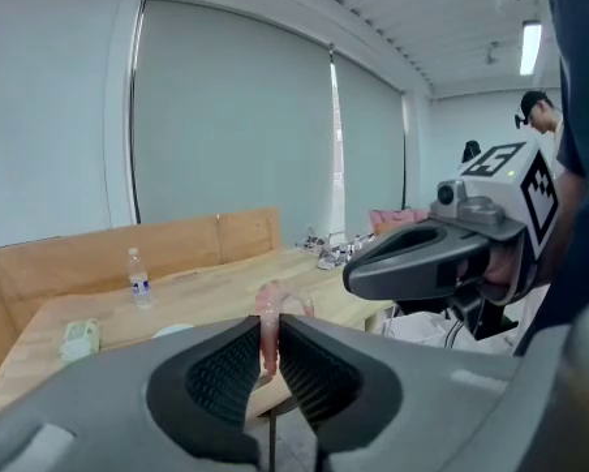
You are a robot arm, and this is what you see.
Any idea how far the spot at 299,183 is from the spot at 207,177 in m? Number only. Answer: 0.80
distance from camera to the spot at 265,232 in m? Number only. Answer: 1.25
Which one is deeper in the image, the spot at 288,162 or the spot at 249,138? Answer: spot at 288,162
